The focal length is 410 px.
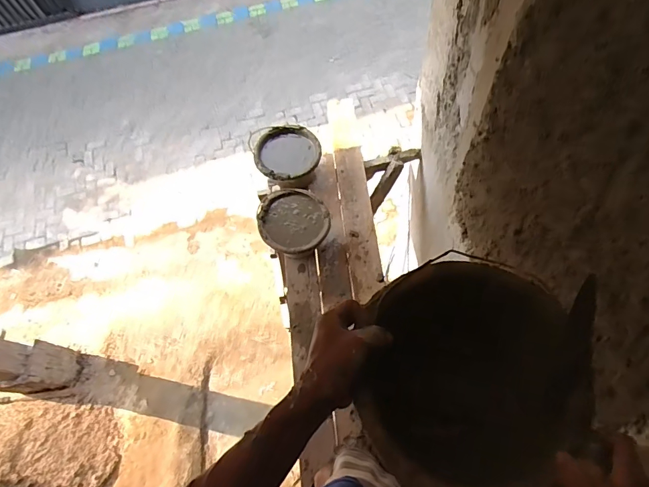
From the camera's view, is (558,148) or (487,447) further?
(558,148)

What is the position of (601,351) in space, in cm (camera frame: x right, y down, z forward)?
(51.2, 19.9, 70.9)

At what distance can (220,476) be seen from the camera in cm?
35.8

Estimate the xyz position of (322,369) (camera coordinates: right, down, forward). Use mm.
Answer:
(-1, 122, 387)

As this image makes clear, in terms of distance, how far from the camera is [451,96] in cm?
132.9

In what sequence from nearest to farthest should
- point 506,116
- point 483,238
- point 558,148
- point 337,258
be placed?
point 558,148
point 506,116
point 483,238
point 337,258

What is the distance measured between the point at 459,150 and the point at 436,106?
245mm

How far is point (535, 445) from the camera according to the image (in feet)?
1.536

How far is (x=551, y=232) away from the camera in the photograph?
0.856m

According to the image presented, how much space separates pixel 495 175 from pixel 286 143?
819 mm

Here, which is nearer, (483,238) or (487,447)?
(487,447)

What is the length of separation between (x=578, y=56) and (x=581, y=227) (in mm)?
293

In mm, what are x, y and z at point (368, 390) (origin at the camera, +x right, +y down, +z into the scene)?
(46, 151, 409)

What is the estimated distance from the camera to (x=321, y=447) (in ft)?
3.990

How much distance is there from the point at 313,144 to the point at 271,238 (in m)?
0.407

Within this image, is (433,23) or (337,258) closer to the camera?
(433,23)

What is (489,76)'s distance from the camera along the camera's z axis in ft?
3.274

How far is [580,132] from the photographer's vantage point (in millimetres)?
686

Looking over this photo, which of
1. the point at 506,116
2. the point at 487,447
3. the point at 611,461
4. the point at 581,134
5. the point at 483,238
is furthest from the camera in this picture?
the point at 483,238

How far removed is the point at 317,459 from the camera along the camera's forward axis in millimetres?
1207

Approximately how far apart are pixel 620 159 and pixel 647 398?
15.05 inches

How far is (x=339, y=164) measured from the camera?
5.605 feet

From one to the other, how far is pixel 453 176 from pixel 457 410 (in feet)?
3.340
